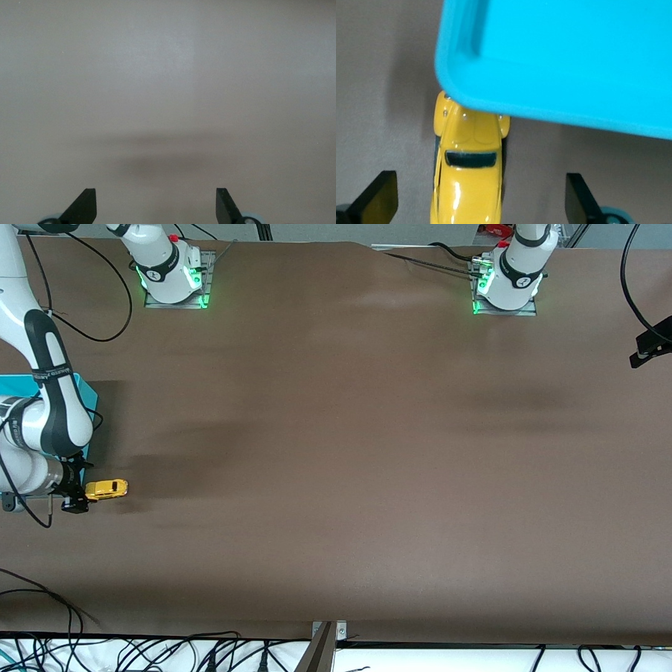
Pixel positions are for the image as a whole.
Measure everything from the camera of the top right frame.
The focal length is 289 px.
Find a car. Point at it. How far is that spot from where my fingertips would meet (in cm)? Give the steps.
Where the fingertips would meet: pixel (484, 178), depth ≈ 16.4 cm
Car: pixel (469, 182), depth ≈ 17.2 cm
Ahead = object depth - fingertip depth = 17.2 - 16.4 = 0.8 cm
Right of the fingertips ≈ -0.9 cm
Down from the fingertips ≈ 0.5 cm
Distance = √(ahead² + right² + down²) = √(0.8² + (-0.9)² + 0.5²) = 1.3 cm
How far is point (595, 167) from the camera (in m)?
0.213
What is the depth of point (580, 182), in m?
0.134
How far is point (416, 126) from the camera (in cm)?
19.4
